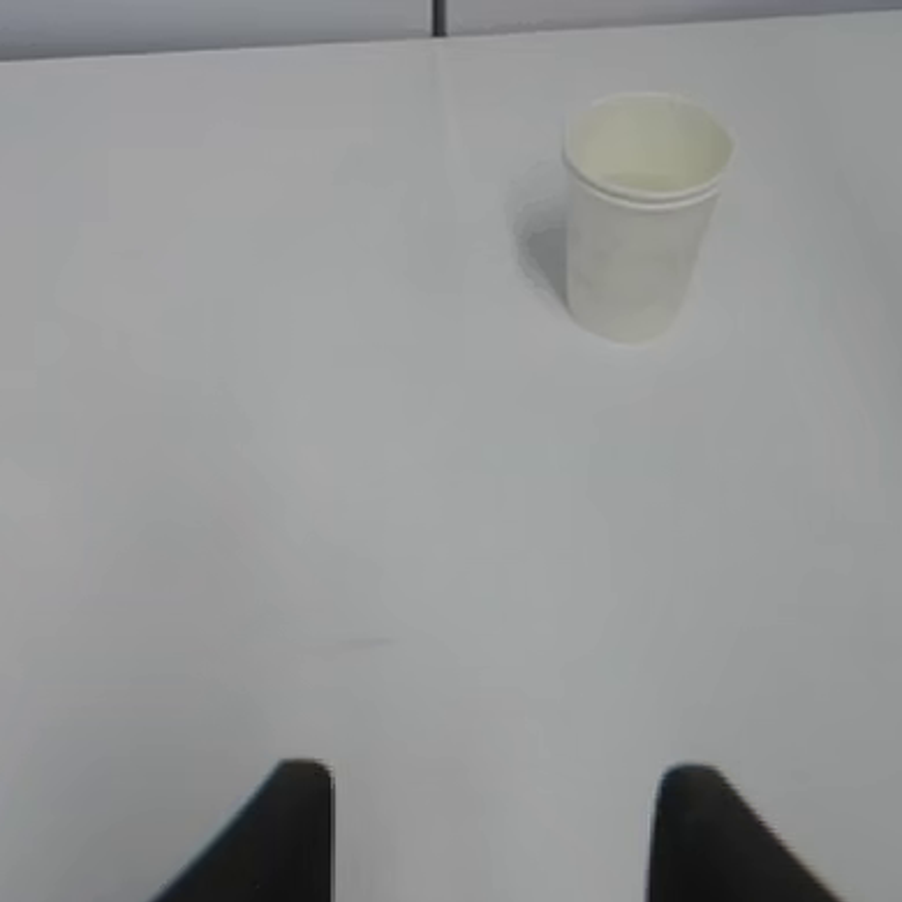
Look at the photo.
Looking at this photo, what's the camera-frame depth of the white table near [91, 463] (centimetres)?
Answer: approx. 45.6cm
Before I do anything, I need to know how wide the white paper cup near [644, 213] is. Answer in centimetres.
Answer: approx. 5.7cm
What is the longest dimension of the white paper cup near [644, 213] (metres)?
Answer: approx. 0.103m
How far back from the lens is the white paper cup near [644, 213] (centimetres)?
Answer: approx. 44.6cm
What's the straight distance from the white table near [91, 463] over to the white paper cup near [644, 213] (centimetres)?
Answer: approx. 24.0cm
